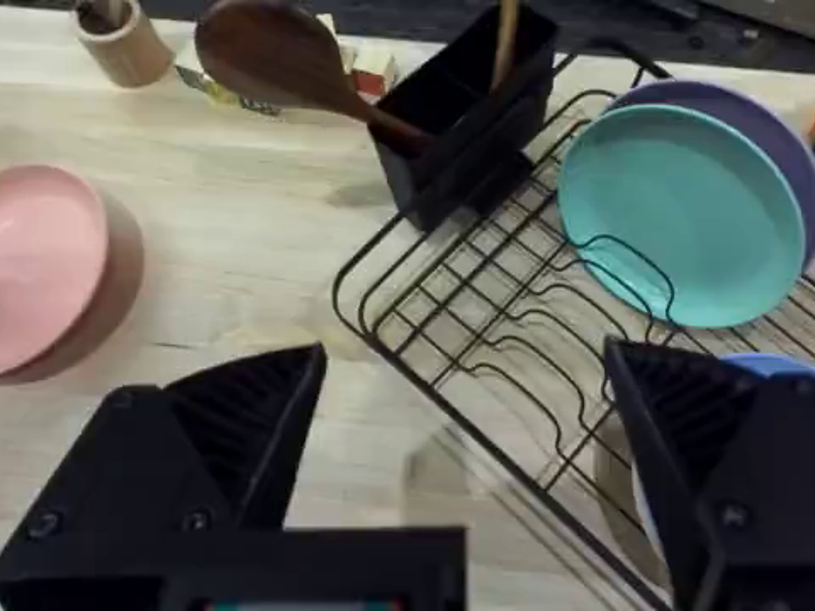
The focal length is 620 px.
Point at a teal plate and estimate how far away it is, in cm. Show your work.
Pixel: (673, 187)
Edges: (577, 138), (785, 294)
Size in pixels = sqrt((785 - 577)**2 + (294 - 138)**2) = 260 px
True size ~ 17.2 cm
Distance from the camera = focal length * true size / size in pixels = 620 * 17.2 / 260 = 41.0 cm
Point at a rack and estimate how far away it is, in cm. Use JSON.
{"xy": [472, 299], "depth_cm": 49.6}
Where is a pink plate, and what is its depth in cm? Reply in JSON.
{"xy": [19, 228], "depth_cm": 51.6}
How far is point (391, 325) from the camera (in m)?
0.491
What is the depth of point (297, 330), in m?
0.489
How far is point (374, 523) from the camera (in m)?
0.440
